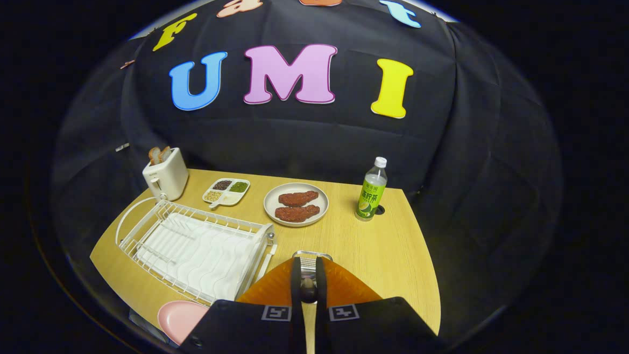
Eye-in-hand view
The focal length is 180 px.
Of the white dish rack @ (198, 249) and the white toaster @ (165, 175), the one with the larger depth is the white toaster.
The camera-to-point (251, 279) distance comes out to 278 millimetres.
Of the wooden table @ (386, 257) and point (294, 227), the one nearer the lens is the wooden table @ (386, 257).
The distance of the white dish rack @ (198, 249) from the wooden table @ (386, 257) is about 469 millimetres.
